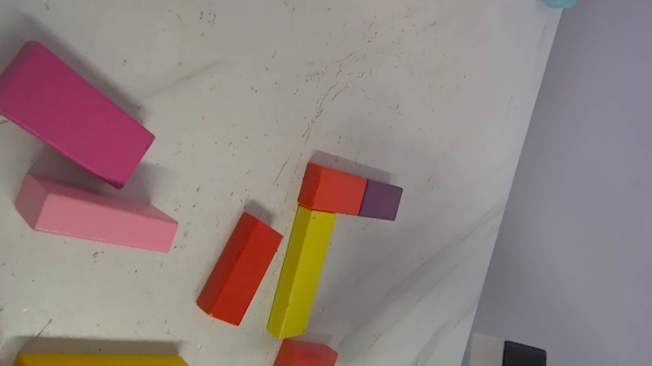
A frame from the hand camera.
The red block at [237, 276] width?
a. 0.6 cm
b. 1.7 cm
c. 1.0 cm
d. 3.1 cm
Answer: d
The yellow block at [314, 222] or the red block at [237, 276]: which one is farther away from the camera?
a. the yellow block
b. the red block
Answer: a
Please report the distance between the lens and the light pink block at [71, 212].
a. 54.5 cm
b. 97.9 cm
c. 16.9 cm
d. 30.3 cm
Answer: c
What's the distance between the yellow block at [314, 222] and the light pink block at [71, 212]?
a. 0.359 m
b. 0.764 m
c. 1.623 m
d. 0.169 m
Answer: d
